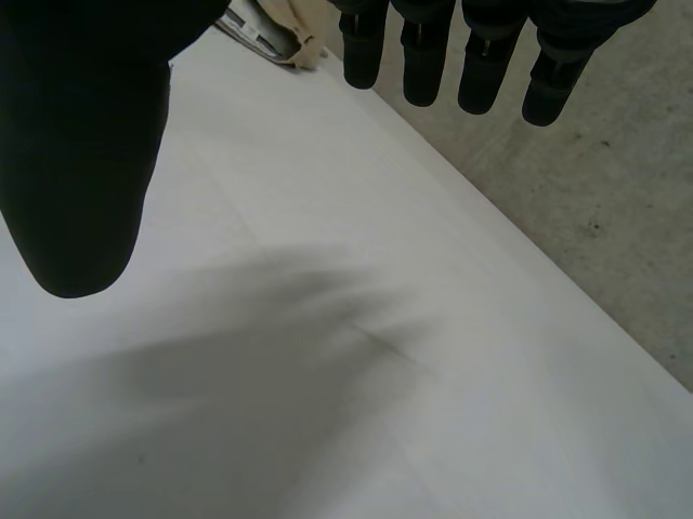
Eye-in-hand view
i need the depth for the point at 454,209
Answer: Roughly 0.519 m.
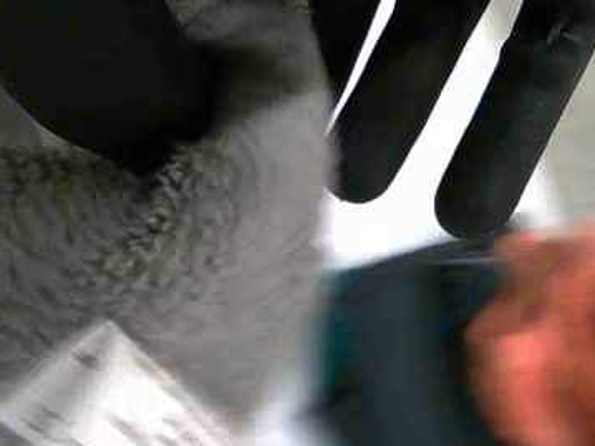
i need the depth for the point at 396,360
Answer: Roughly 0.278 m.
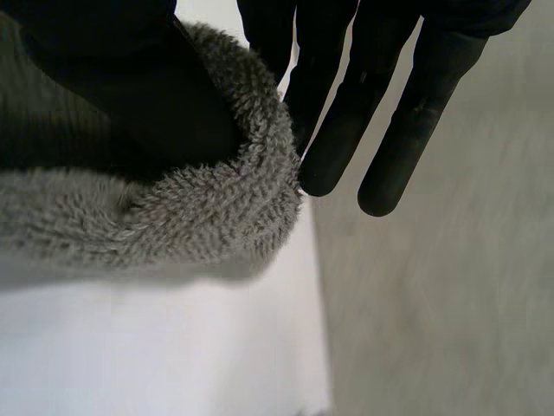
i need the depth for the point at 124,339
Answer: Roughly 0.230 m.
